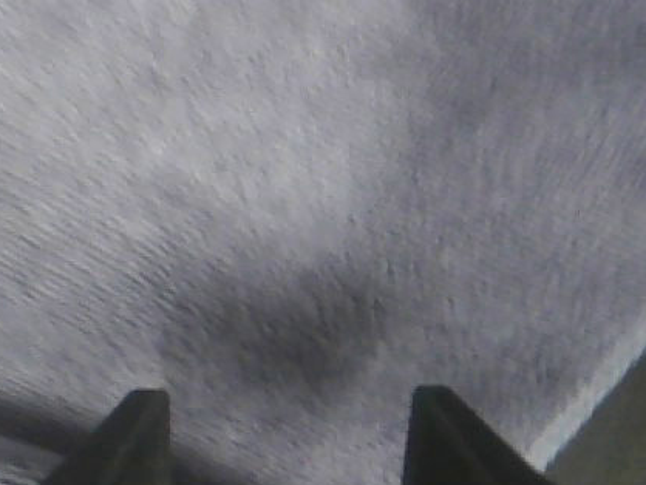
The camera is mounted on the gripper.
**the depth at the point at (x=543, y=136)?
A) 12.7cm
B) 6.1cm
C) 2.9cm
D) 26.7cm**
A) 12.7cm

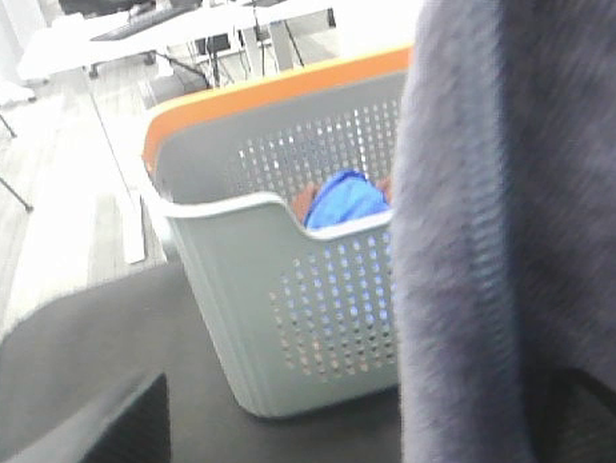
**the depth at the point at (x=436, y=398)?
A) 22.2cm
B) 45.4cm
C) 10.9cm**
C) 10.9cm

